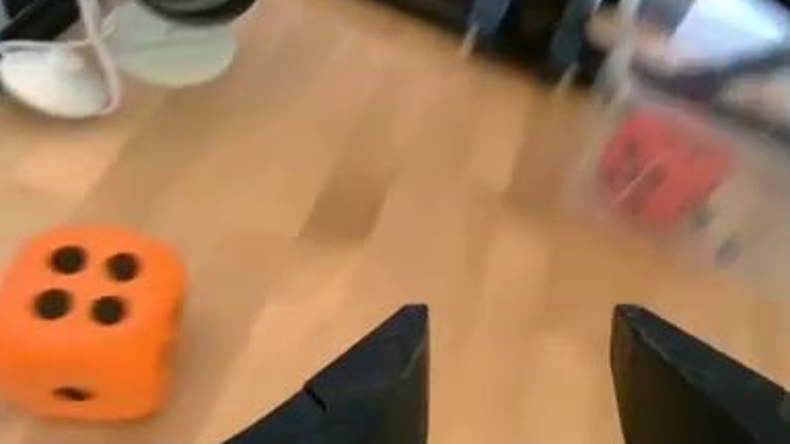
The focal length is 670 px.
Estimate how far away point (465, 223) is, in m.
0.542
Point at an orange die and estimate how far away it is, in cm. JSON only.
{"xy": [79, 338], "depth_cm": 31.3}
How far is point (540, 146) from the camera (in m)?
0.632
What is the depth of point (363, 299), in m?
0.467
